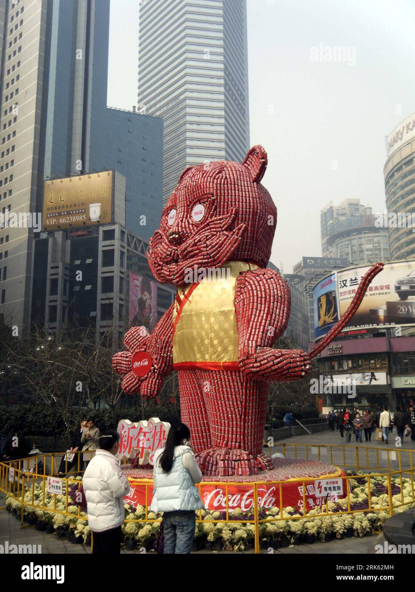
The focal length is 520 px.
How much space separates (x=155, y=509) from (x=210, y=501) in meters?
2.46

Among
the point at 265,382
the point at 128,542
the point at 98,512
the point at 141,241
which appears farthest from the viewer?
the point at 141,241

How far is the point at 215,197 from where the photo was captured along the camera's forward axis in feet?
24.0

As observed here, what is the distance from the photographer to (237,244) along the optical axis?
23.2 ft

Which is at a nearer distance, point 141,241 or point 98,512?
point 98,512

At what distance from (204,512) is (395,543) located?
2.83 meters

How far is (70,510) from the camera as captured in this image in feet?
21.5

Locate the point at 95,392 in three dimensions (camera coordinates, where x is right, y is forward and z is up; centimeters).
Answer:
(-374, 1734, -325)

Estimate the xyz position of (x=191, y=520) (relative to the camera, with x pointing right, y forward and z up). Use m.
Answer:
(-0.12, 3.85, -1.67)

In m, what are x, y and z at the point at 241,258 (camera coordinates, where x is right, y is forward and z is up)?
(0.49, 7.41, 0.54)

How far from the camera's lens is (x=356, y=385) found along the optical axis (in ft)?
122

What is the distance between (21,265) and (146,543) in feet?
157

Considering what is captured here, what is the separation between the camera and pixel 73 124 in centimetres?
5662

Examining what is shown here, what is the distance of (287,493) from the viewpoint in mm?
6246

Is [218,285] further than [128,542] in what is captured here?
Yes

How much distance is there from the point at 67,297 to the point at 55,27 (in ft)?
96.3

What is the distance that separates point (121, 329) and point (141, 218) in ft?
131

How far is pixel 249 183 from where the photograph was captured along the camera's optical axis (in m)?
7.50

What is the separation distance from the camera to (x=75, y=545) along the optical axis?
5.83 meters

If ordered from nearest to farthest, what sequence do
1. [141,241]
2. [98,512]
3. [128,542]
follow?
1. [98,512]
2. [128,542]
3. [141,241]

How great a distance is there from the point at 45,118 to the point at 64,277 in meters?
17.6

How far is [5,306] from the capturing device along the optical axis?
49.7m

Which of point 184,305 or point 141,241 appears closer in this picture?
point 184,305
